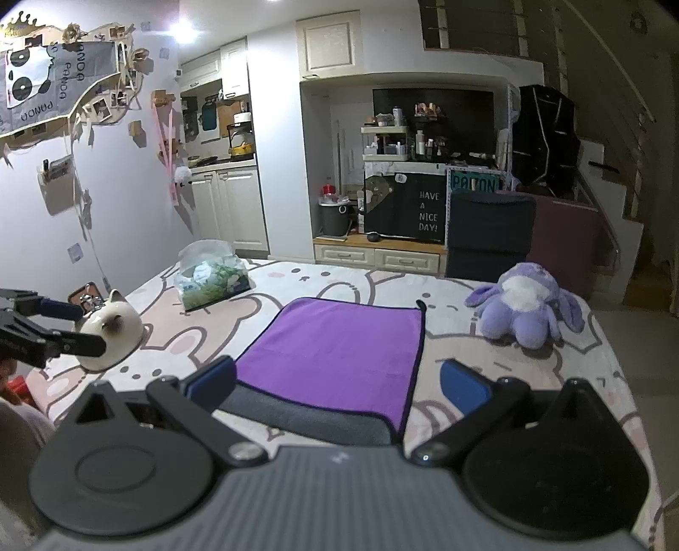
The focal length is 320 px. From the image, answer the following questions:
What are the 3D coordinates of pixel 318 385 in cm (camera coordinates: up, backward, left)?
(-15.0, -46.6, 3.3)

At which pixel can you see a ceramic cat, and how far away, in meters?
(113, 335), 0.504 meters

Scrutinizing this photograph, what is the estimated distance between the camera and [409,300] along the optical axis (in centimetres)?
67.4

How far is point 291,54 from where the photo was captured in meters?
1.81

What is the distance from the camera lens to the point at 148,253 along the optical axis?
114.9 centimetres

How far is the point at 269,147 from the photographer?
2.25 metres

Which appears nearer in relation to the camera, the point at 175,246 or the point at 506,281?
the point at 506,281

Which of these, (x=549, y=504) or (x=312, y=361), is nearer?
(x=549, y=504)

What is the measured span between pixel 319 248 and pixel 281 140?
91.1cm

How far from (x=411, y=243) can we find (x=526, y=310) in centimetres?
186.2

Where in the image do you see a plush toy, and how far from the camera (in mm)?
(526,305), 500 mm

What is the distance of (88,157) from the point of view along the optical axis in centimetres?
78.7

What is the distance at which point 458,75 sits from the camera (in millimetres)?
1618

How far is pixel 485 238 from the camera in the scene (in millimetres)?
1228

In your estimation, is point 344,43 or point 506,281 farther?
point 344,43

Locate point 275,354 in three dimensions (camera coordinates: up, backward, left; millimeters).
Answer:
(-116, -533, 111)

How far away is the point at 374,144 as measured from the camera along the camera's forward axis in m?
2.12

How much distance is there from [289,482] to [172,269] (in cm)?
100.9

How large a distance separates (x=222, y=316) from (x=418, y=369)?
16.83 inches
